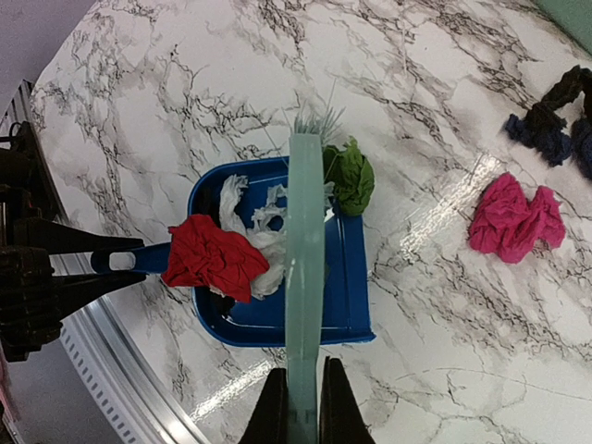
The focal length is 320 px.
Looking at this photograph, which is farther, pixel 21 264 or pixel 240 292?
pixel 240 292

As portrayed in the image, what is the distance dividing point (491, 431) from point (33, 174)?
56.2 cm

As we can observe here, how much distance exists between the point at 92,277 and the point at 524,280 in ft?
0.93

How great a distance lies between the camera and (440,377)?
0.611 feet

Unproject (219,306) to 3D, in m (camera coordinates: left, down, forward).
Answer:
(0.043, 0.055, 0.193)

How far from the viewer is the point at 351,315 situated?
0.663ft

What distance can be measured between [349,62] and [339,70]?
1.0cm

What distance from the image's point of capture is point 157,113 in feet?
0.90

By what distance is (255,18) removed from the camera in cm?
25.1

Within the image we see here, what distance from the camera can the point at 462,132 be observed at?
194mm

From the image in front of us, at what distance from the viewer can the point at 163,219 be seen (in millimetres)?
262

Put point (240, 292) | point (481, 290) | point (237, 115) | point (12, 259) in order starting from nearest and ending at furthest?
1. point (12, 259)
2. point (240, 292)
3. point (481, 290)
4. point (237, 115)

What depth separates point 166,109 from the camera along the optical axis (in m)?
0.27

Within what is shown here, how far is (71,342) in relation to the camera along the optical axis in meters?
0.30

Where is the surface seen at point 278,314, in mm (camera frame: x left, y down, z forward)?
(6, 62, 200)

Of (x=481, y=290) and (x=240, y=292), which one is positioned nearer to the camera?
(x=240, y=292)

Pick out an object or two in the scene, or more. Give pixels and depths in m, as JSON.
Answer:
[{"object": "magenta scrap", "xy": [513, 222], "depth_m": 0.170}, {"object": "green scrap", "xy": [350, 174], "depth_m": 0.183}, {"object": "black scrap", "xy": [555, 120], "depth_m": 0.154}, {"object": "green hand brush", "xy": [303, 231], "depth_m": 0.079}]

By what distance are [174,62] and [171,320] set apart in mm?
243
